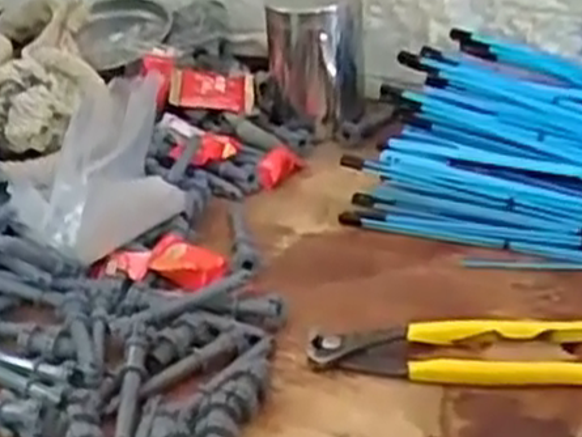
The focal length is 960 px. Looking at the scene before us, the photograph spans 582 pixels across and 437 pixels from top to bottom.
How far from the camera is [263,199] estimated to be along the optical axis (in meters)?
0.75

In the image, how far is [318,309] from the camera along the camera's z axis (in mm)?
624

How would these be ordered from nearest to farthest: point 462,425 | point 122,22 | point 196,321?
1. point 462,425
2. point 196,321
3. point 122,22

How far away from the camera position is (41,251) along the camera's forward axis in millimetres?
629

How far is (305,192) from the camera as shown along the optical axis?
76.0 centimetres

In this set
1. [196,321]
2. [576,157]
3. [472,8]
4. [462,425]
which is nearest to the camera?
[462,425]

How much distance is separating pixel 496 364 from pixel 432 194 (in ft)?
0.56

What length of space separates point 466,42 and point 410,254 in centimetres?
22.5

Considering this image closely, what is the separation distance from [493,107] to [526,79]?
52 millimetres

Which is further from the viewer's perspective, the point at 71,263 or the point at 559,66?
the point at 559,66

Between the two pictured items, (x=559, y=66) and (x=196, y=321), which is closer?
(x=196, y=321)

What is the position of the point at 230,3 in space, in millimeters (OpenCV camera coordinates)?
(-59, -210, 938)

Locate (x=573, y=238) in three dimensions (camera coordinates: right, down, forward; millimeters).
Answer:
(184, 13, 652)

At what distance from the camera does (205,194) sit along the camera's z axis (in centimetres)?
74.7

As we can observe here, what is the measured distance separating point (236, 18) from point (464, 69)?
0.850 feet

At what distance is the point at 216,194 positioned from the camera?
0.75 meters

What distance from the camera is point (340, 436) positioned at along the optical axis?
52.8 centimetres

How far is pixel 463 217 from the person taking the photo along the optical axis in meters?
0.68

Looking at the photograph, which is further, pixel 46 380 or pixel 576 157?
pixel 576 157

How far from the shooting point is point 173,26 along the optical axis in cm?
90.8

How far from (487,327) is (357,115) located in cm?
29.8

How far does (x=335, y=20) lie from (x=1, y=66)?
27.1 centimetres

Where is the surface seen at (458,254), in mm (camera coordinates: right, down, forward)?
(113, 24, 668)
